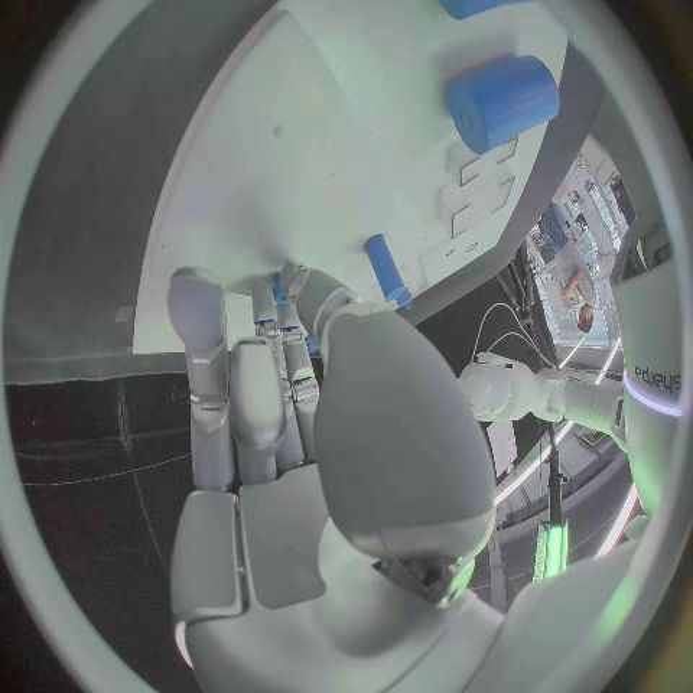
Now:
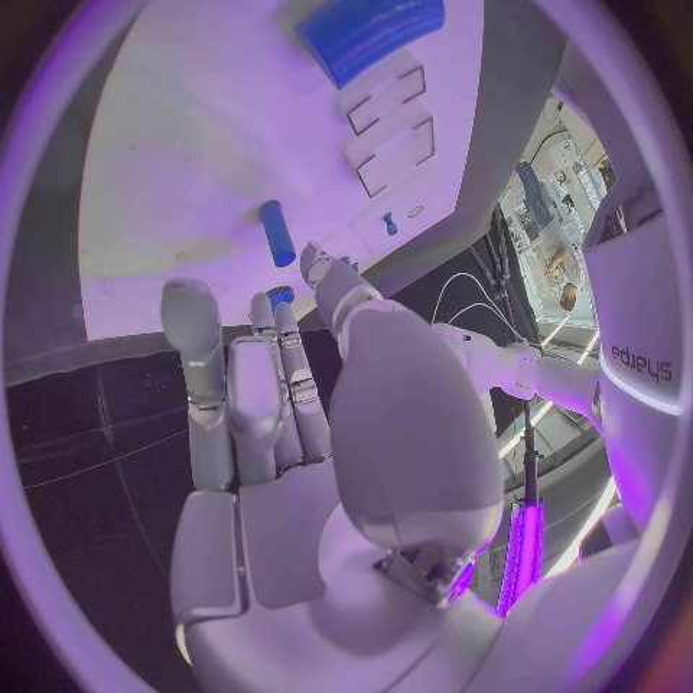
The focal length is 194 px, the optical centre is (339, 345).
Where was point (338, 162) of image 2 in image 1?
[432, 203]
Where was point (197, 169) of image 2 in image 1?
[321, 181]
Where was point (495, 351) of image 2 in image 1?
[531, 377]
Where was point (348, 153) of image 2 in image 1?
[444, 198]
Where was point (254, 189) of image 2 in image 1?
[362, 216]
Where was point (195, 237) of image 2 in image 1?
[291, 253]
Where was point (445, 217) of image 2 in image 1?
[487, 250]
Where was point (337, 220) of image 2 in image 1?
[412, 253]
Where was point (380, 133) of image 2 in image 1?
[475, 186]
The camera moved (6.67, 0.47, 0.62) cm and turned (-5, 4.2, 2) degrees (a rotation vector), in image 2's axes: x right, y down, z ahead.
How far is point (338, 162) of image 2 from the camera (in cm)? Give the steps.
In image 1: (432, 203)
Lens distortion: too large to triangulate
Depth ≈ 12.9 cm
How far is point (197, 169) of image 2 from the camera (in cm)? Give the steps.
In image 1: (321, 181)
Lens distortion: too large to triangulate
Depth ≈ 8.0 cm
